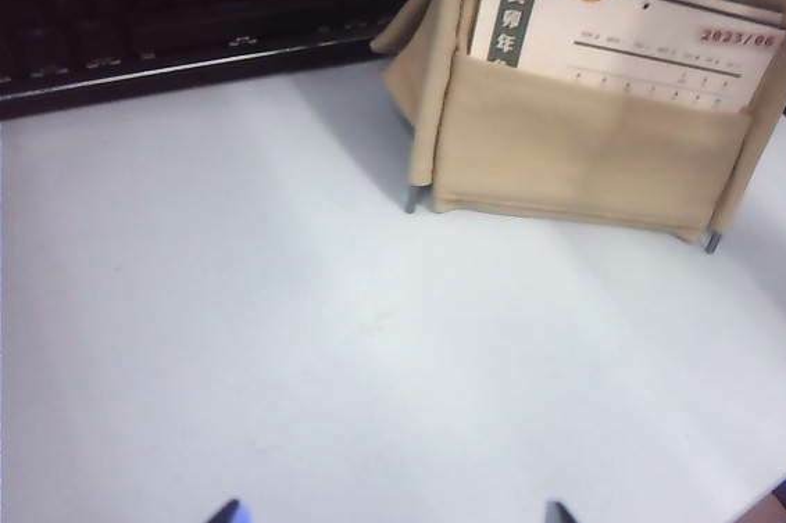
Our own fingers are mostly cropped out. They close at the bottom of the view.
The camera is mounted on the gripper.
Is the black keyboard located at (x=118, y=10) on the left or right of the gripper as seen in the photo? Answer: It's left for the black keyboard located at (x=118, y=10).
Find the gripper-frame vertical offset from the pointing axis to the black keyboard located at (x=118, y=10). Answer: Go 3.5 cm up.
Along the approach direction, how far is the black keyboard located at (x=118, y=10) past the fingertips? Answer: That'd be 26.8 cm.
